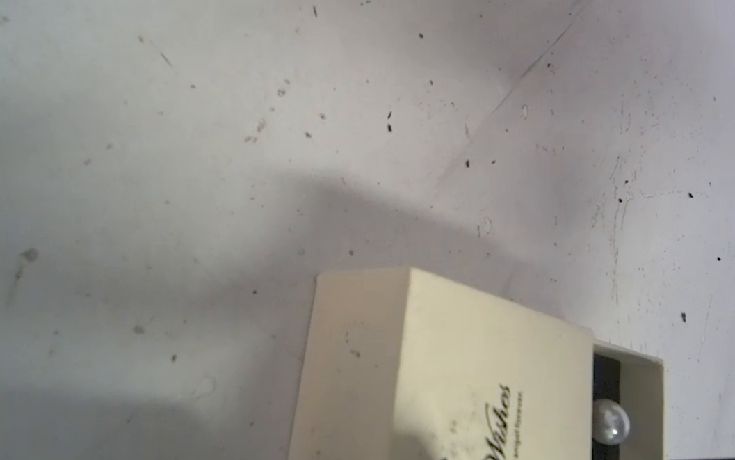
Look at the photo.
The surface at x=450, y=70 closer than 30 centimetres to the lens?

Yes

Which is nearest the camera out of the surface at x=115, y=24 and the surface at x=690, y=360?

The surface at x=115, y=24

Kindly provide the distance between the surface at x=690, y=360 and the surface at x=450, y=70. Write numbers in words.

Twenty-five centimetres

Compared with the surface at x=44, y=165, is the surface at x=430, y=92 farther from the camera?

Yes

How far is the surface at x=192, y=237 from me, looking through this camera? Write numbers in words.

Ten centimetres

Compute the norm of the vector from the surface at x=44, y=165 to the surface at x=430, y=416. Write numbers in words.

Nine centimetres

